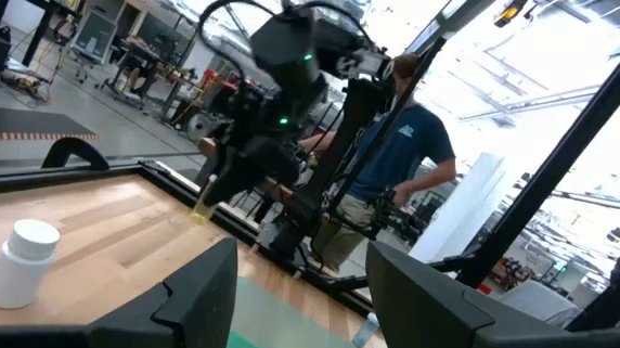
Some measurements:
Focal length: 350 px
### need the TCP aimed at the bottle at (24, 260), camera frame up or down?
down

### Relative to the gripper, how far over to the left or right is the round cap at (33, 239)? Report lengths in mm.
216 left

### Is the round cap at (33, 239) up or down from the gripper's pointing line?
down

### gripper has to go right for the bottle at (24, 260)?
nope

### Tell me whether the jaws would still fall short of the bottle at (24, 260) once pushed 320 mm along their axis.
nope

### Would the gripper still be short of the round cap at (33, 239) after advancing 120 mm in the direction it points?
yep

